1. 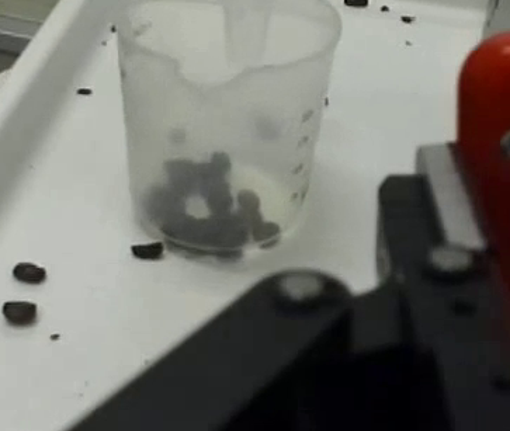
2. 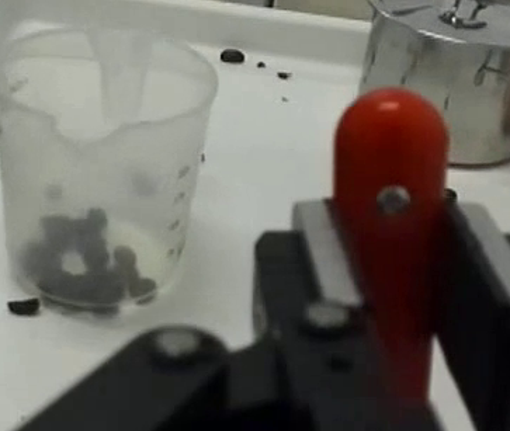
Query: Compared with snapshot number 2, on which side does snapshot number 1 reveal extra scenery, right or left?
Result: left
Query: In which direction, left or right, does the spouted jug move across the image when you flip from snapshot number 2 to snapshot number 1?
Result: right
